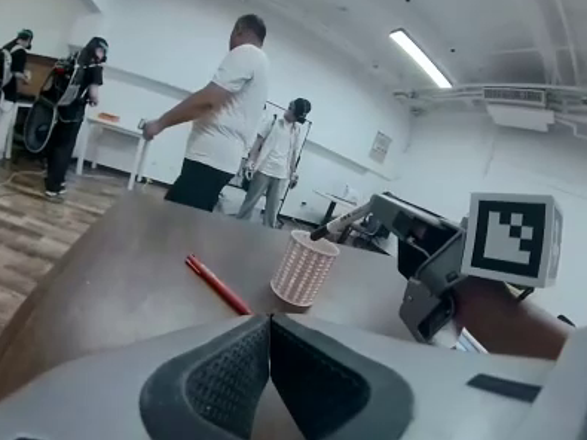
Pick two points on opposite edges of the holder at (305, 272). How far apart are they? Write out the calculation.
True size ≈ 7.1 cm
Edge pixels: (282, 259), (324, 279)
Apparent size = sqrt((324 - 282)^2 + (279 - 259)^2) = 47 px
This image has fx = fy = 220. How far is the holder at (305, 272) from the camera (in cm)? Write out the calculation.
Depth = focal length * true size / apparent size = 220 * 7.1 / 47 = 33.2 cm
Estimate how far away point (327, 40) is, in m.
3.098
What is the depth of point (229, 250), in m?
0.440
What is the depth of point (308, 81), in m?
3.295
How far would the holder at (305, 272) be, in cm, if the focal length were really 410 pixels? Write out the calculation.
Depth = focal length * true size / apparent size = 410 * 7.1 / 47 = 61.9 cm
